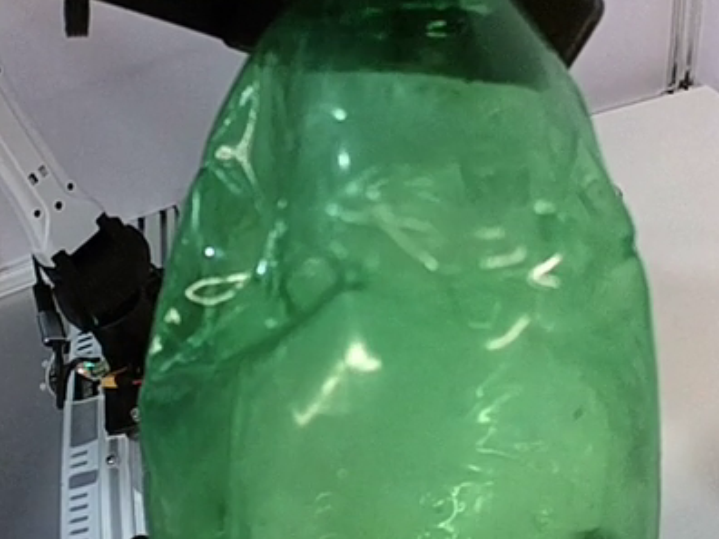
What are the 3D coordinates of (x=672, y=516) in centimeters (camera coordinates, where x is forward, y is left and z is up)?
(37.0, -21.7, -17.3)

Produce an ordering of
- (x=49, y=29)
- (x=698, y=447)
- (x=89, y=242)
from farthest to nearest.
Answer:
1. (x=49, y=29)
2. (x=89, y=242)
3. (x=698, y=447)

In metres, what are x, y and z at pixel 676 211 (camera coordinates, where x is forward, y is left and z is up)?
(0.582, -0.327, 0.058)

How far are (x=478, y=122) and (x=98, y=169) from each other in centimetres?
70.5

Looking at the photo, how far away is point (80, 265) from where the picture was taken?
45.6cm

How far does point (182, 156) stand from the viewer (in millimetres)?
704

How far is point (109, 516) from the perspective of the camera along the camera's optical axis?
44.8cm

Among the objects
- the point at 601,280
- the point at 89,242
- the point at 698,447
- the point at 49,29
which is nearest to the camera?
the point at 601,280

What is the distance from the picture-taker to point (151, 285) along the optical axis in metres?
0.566

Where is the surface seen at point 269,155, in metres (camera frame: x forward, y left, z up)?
(0.064, 0.009, 0.012)

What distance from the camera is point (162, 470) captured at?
6.4 cm

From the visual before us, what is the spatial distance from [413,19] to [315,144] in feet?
0.058

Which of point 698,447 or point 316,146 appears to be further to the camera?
point 698,447

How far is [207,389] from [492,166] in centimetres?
3.7

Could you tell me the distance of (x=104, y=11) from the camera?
0.565 metres

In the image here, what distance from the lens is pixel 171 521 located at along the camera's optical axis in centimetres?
6.3

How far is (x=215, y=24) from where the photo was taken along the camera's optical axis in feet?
0.395

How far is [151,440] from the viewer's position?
0.066 m

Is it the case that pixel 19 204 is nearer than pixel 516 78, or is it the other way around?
pixel 516 78

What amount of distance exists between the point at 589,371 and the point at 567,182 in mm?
19

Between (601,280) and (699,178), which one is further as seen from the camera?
(699,178)

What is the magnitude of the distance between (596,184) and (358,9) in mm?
32

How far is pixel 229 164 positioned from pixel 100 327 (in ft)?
1.611
